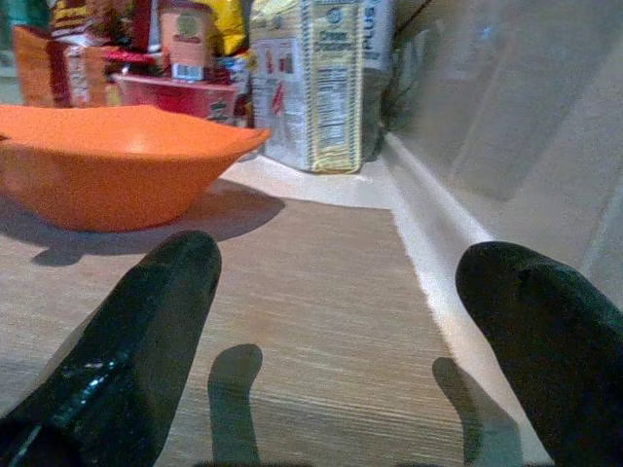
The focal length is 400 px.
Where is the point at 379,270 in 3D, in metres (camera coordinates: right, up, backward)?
(0.038, -0.024, -0.226)

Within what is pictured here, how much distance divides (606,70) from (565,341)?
0.362 ft

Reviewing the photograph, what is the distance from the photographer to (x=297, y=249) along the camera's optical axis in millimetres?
242

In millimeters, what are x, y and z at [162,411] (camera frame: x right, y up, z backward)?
(-26, -32, -69)

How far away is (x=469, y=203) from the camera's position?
0.241 metres

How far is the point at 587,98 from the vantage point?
0.139 m

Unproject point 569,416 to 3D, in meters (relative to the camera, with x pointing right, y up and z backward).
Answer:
(0.044, -0.032, -0.067)

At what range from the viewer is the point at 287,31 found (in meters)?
0.408

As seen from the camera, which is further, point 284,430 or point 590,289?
point 284,430

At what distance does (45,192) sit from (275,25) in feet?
1.062

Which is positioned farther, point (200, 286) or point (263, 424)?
point (263, 424)

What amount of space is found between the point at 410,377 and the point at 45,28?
659 millimetres

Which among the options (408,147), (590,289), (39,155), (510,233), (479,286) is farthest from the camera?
(408,147)

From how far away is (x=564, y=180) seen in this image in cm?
14.6

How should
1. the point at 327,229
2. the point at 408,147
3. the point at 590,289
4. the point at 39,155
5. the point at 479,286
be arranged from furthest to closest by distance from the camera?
the point at 408,147 → the point at 327,229 → the point at 39,155 → the point at 479,286 → the point at 590,289

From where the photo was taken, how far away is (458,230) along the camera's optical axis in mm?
229

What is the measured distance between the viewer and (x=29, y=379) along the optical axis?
0.445 ft

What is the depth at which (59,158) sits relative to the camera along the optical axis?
0.539 feet

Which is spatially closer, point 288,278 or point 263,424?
point 263,424

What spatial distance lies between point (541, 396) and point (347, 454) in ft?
0.255

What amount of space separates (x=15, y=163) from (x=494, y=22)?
26.3 cm

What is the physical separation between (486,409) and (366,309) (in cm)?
6.5

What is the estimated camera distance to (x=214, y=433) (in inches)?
5.27
